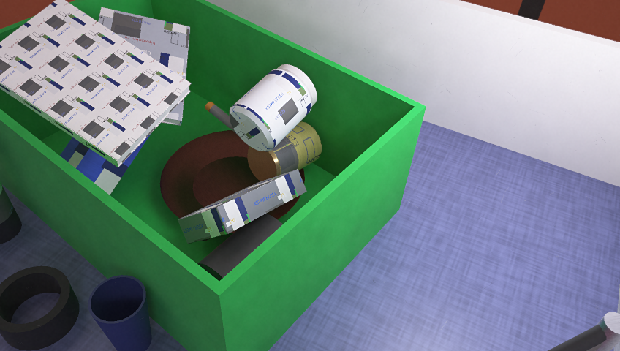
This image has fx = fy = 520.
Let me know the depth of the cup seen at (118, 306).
Approx. 68 cm
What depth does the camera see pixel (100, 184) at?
Approx. 82 cm
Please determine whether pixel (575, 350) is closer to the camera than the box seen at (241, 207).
Yes
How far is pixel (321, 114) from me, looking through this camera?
Approx. 87 cm
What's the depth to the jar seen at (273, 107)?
Approx. 75 cm
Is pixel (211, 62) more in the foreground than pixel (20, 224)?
No
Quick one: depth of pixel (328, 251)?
Approx. 70 cm
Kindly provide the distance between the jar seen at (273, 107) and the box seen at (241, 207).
Approx. 16 cm
